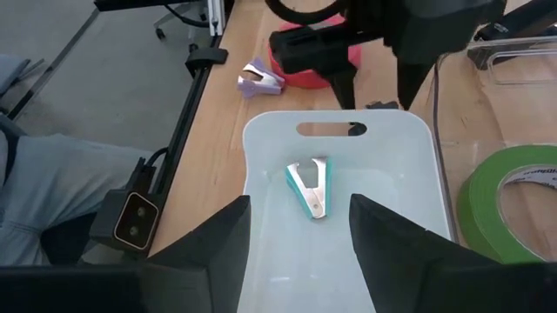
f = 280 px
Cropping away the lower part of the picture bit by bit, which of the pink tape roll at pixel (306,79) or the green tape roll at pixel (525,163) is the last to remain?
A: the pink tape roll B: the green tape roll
A
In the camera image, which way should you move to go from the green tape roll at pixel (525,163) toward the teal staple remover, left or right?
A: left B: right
A
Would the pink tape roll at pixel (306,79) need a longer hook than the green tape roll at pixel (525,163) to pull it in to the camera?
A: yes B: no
A
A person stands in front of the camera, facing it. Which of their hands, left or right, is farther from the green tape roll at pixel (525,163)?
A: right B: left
A
